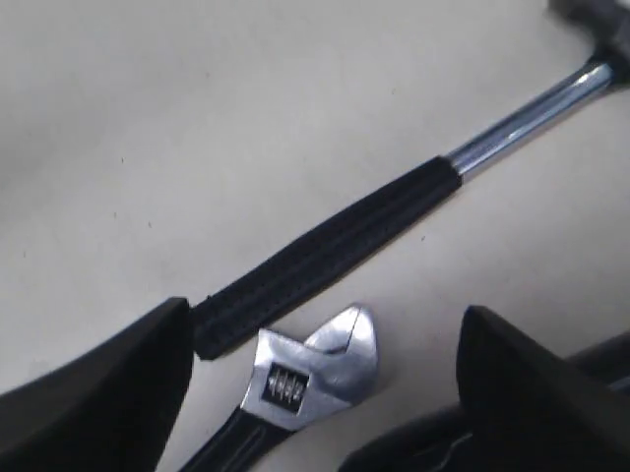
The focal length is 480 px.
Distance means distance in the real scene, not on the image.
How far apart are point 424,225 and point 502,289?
42 mm

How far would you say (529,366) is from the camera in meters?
0.088

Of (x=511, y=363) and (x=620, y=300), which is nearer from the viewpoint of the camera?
(x=511, y=363)

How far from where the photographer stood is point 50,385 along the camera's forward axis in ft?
0.247

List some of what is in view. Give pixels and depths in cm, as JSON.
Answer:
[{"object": "black handle", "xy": [244, 439], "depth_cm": 20.0}]

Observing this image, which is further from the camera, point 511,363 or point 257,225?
point 257,225

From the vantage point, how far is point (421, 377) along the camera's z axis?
0.202m

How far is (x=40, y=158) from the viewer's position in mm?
243

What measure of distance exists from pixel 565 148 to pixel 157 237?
19.1cm

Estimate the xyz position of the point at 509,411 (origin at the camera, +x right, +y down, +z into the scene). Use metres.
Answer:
(0.037, 0.037, 0.093)

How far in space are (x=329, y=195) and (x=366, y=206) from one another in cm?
2.1

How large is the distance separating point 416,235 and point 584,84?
99 millimetres

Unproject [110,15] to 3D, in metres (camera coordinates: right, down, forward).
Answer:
(-0.108, -0.106, 0.259)

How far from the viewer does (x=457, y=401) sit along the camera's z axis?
0.199 metres

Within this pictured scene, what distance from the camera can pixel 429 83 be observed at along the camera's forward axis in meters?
0.235

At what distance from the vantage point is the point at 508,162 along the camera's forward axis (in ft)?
0.729

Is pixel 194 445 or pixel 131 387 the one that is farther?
pixel 194 445

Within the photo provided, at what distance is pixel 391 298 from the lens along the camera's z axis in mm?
211
